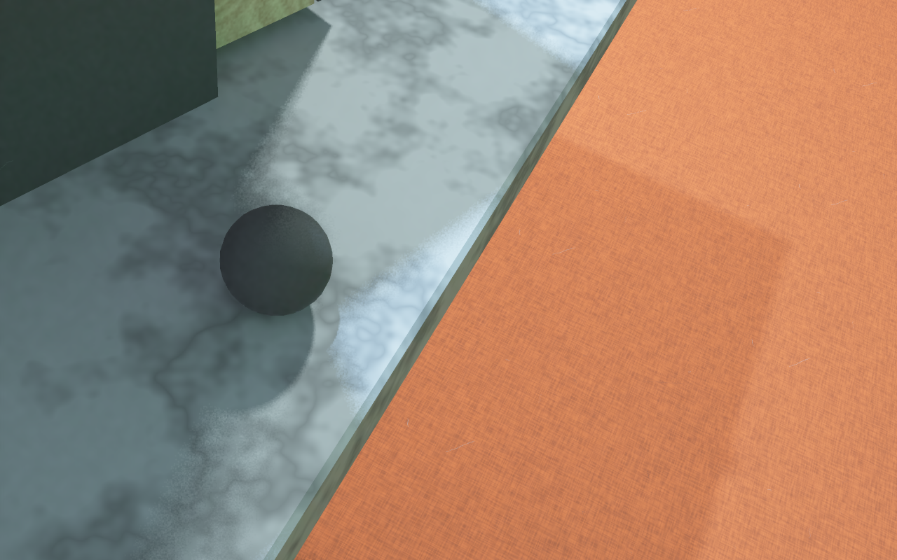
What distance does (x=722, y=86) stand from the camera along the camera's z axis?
56.77 inches

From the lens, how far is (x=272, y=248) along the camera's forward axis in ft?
0.778

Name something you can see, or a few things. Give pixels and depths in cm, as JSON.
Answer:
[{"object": "ball", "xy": [276, 260], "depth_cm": 23.7}]

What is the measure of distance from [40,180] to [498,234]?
91.0 cm

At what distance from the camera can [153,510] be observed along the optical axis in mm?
219

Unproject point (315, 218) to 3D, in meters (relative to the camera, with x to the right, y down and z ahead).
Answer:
(-0.043, -0.020, 0.285)

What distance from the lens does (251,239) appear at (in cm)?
23.8

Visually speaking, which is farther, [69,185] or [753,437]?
[753,437]

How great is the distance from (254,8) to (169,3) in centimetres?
5.4

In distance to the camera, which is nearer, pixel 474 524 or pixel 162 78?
pixel 162 78

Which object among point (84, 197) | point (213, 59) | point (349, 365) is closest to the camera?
point (349, 365)

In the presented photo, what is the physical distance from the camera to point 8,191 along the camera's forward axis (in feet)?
0.870

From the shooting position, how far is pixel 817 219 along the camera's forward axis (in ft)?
4.224

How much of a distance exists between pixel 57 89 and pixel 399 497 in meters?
0.722

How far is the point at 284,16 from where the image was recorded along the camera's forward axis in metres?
0.331

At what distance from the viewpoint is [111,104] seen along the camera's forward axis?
0.275 m

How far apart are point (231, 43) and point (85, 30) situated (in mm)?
85

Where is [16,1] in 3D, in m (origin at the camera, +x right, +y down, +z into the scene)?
(-0.110, -0.071, 0.227)
